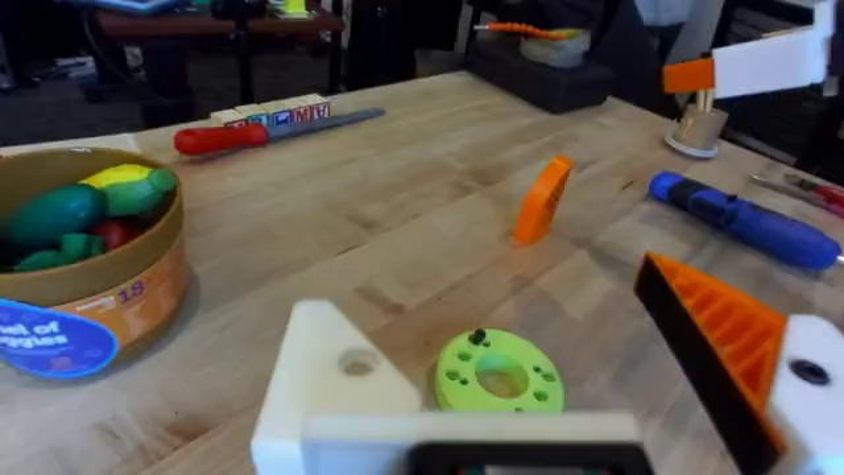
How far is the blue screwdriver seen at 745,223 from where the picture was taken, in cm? 55.2 cm
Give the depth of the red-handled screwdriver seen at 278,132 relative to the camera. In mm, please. 601 mm
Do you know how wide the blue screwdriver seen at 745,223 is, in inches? 1.9 in
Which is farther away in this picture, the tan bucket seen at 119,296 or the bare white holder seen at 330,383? the tan bucket
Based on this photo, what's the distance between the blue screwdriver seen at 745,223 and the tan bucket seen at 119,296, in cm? 61.7 cm
